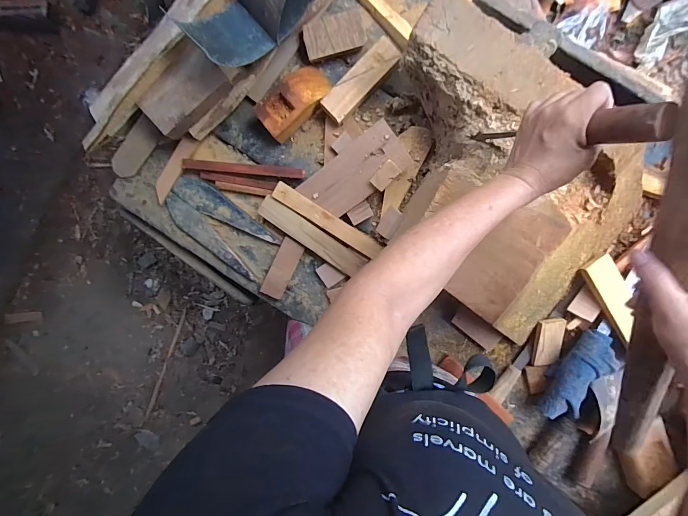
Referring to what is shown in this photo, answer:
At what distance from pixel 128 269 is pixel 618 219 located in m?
1.443

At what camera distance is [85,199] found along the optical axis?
121.9 centimetres

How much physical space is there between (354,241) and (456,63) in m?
0.318

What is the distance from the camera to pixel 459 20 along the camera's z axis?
1.526 feet

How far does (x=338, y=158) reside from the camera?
61.0cm

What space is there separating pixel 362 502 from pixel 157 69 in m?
0.646

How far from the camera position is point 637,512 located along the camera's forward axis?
1.964 feet

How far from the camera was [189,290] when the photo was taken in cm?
134.4

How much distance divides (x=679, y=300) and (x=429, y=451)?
0.281 m

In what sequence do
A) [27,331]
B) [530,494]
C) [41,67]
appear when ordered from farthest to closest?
[27,331]
[41,67]
[530,494]

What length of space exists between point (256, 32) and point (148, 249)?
100.2 centimetres

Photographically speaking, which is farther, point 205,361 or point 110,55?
point 205,361

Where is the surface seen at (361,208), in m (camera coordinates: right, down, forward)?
(0.031, -0.089, 0.640)

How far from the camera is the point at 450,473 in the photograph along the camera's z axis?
19.9 centimetres

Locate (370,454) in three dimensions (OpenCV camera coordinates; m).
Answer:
(0.016, 0.115, 0.208)

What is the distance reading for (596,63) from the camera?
0.637m

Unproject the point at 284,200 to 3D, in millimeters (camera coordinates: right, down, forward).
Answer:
(-105, -100, 622)

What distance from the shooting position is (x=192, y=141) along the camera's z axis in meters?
0.635

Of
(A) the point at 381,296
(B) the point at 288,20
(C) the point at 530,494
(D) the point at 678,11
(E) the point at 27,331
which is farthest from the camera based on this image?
(E) the point at 27,331

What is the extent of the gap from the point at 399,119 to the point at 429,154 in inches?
3.20

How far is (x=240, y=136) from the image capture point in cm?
64.3

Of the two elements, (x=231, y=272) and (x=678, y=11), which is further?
(x=678, y=11)
